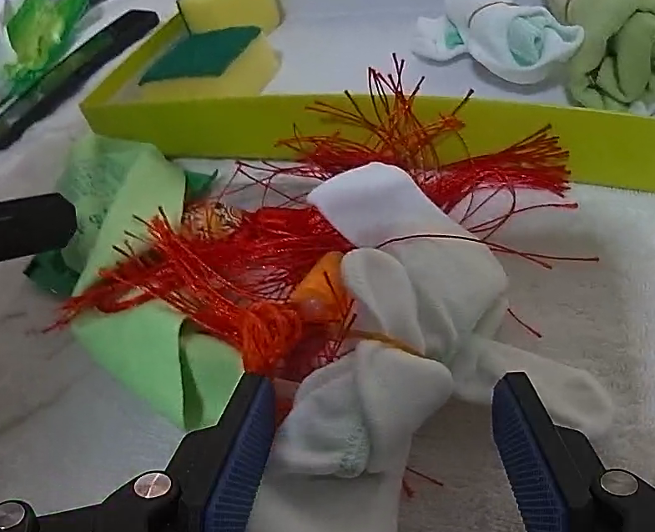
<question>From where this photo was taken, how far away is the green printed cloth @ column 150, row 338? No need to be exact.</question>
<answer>13 centimetres or so.</answer>
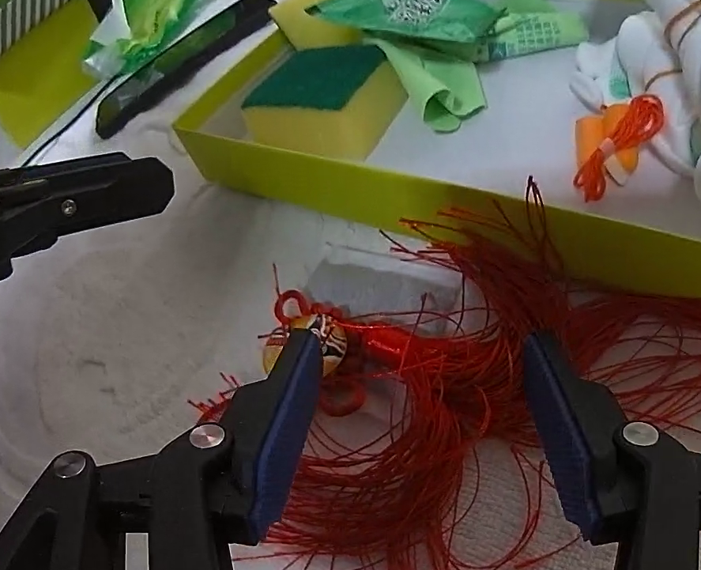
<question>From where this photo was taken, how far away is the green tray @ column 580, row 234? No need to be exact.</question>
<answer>11 centimetres or so.</answer>
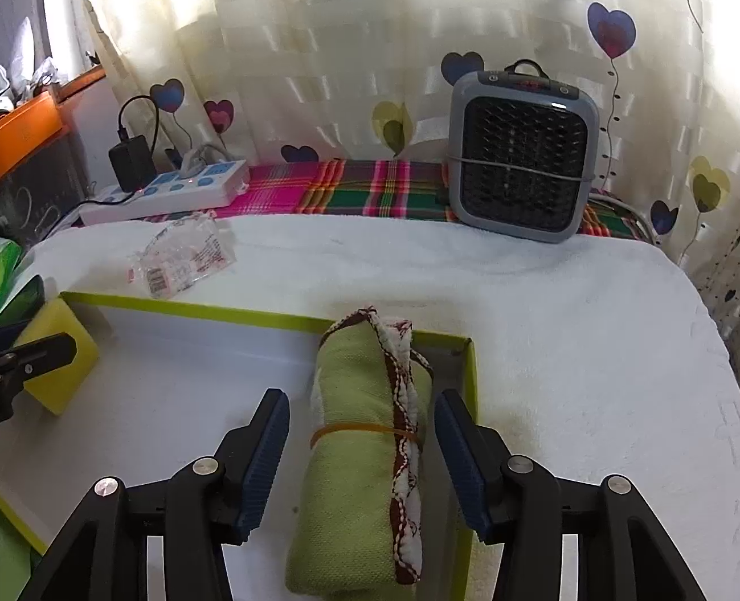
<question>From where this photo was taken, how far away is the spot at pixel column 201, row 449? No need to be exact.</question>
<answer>14 centimetres or so.</answer>
